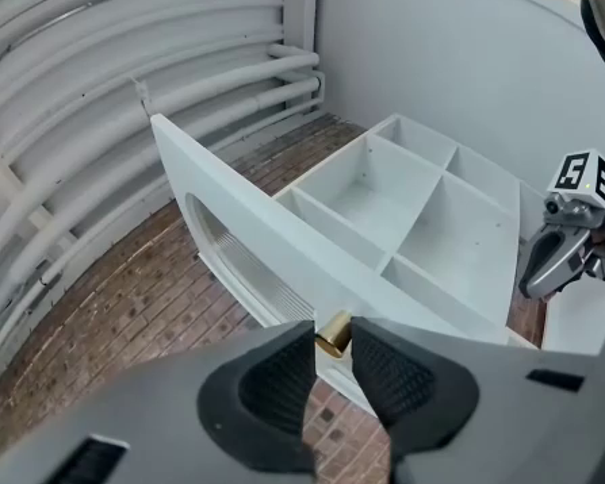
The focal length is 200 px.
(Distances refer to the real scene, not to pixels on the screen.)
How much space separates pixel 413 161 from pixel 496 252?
1.494 feet

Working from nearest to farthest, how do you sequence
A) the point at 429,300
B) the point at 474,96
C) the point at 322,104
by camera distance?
the point at 429,300, the point at 474,96, the point at 322,104

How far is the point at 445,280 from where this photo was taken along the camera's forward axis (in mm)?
626

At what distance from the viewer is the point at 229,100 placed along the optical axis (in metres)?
1.122

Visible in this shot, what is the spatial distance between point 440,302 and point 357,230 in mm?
262

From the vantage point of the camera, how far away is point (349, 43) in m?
0.899

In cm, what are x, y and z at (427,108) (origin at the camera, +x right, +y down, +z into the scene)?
(71.2, -76.0, 89.3)

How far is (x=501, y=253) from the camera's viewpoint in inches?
19.99

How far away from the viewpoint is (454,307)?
1.279ft

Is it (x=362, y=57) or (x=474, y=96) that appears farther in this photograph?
(x=362, y=57)

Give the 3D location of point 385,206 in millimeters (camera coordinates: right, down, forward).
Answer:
(341, -145, 793)

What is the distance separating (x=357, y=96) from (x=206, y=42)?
3.307ft

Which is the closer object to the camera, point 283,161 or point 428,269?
point 428,269

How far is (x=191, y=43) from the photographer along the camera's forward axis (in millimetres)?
725

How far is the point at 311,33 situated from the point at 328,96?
18.82 inches

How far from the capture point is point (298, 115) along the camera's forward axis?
136.2 cm

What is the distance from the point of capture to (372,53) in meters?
0.859

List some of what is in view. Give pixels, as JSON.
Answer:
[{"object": "little gold knob", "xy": [334, 335]}]
